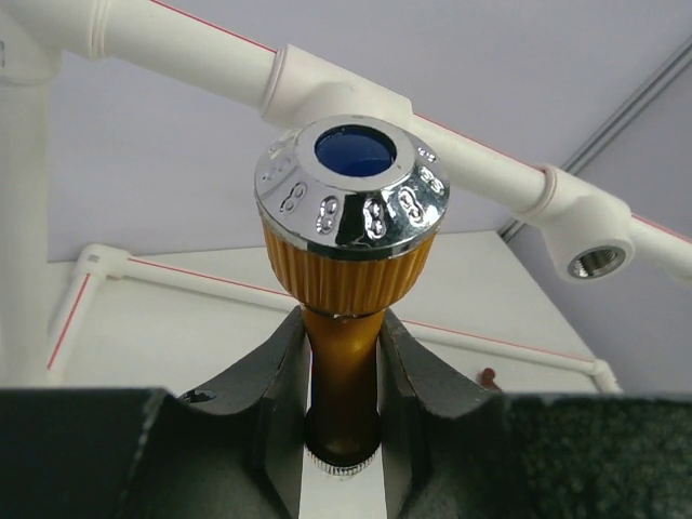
Q: what depth is the chrome cap at column 351, row 195 at
[inches] Format: JSON
A: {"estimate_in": 3.5}
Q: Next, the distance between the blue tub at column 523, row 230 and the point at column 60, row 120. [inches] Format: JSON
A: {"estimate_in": null}
